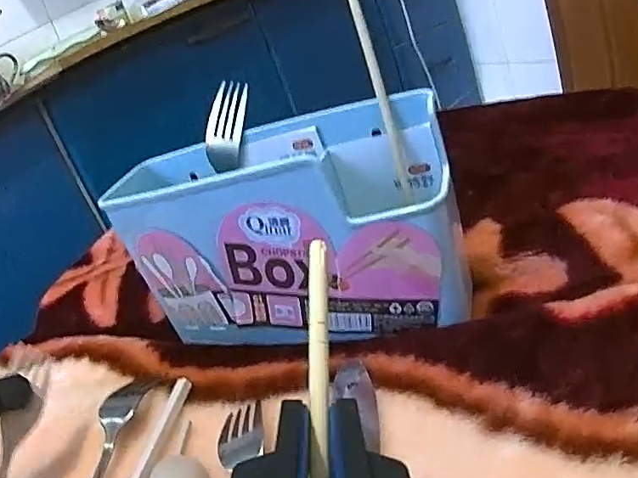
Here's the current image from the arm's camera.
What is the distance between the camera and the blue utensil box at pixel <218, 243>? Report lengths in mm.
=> I'd say 264 mm.
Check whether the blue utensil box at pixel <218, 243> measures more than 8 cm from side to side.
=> Yep.
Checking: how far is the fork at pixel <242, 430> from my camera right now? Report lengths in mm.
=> 235 mm, roughly.
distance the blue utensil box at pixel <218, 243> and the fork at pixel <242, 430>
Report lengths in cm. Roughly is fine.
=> They're about 10 cm apart.
